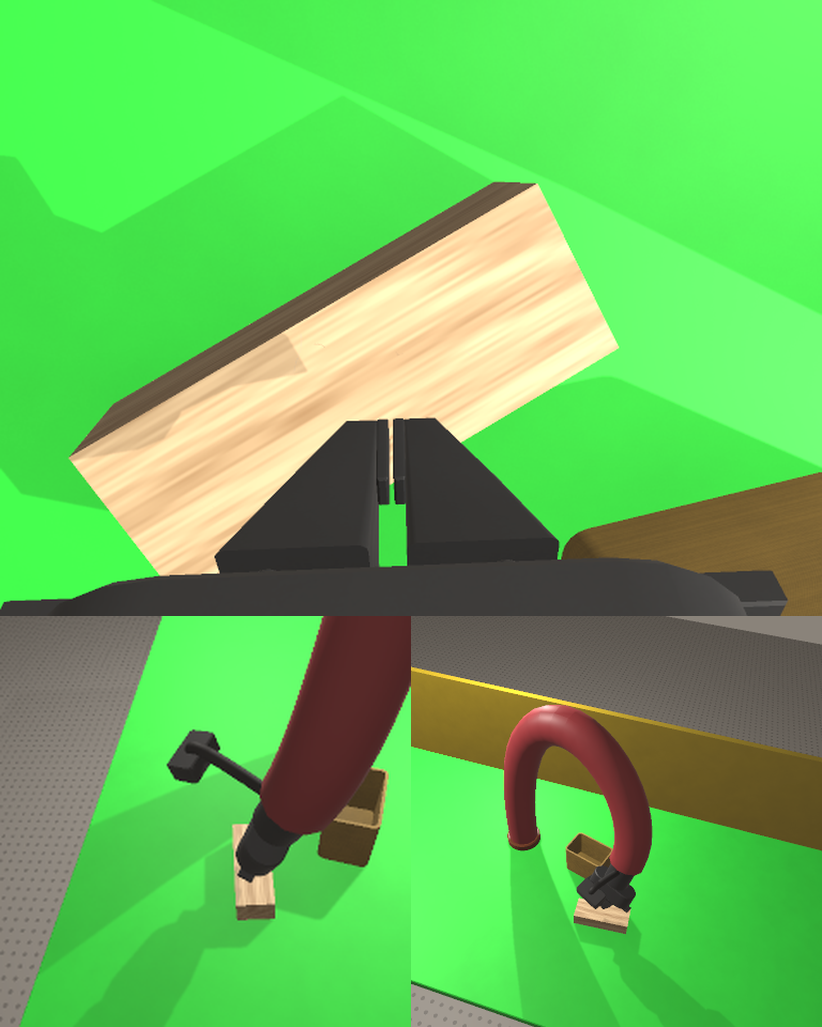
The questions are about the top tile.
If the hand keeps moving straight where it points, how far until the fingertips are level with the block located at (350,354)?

Roughly 0.9 inches.

